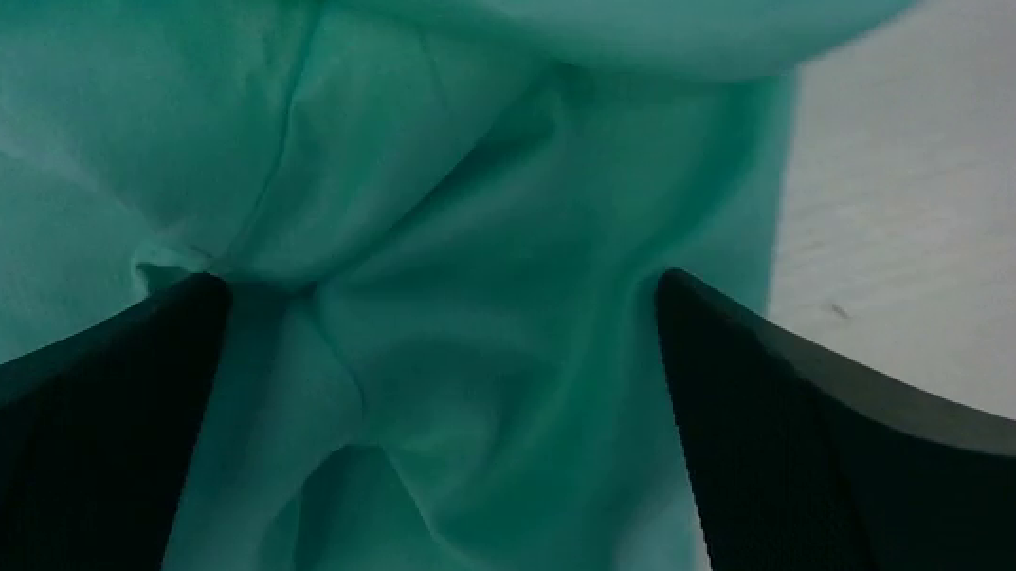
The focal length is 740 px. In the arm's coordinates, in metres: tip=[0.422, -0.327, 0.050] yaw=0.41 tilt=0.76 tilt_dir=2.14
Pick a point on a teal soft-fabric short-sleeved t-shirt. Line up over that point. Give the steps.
Teal soft-fabric short-sleeved t-shirt: at (412, 40)
Spot straight below the gripper: (432, 325)
Gap right in the picture ≈ 0.000 m
Gap up in the picture ≈ 0.055 m
Picture right, in the arm's axes = (cos(yaw), sin(yaw)) = (cos(0.41), sin(0.41)) = (0.917, 0.399)
Picture up, in the arm's axes = (-sin(yaw), cos(yaw)) = (-0.399, 0.917)
Move = gap right * picture right + gap up * picture up = 0.000 * (0.917, 0.399) + 0.055 * (-0.399, 0.917) = (-0.022, 0.050) m
Goal = tip + move = (0.422, -0.327) + (-0.022, 0.050) = (0.400, -0.277) m
Distance to move = sqrt((-0.022)^2 + 0.050^2) = 0.055 m
Lined up before moving (within 0.02 m)? 0.055 >= 0.02, so no
